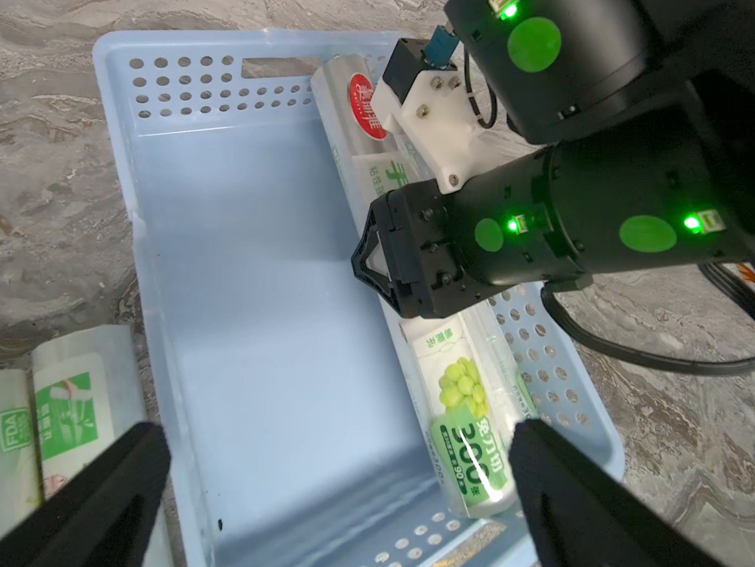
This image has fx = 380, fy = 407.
Relative to the jaws, the side-to-side position of the basket at x=309, y=498 is 2.1 centimetres to the left.
The fingertips would come level with the basket at x=309, y=498 after a forward move of 8.4 centimetres.
Depth-wise, along the approach, the plastic wrap roll at x=87, y=383 lies in front of the fingers by 7.5 centimetres.
In the tool frame, the up-or-down offset from the tool line to the basket at x=309, y=498 is 16.8 centimetres down.
